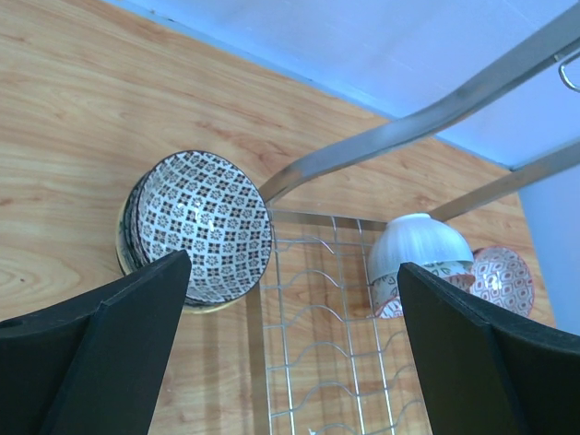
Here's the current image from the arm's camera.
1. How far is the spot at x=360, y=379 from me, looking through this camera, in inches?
17.0 in
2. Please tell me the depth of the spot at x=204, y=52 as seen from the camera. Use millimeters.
477 mm
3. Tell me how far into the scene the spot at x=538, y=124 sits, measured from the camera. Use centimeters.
73.8 cm
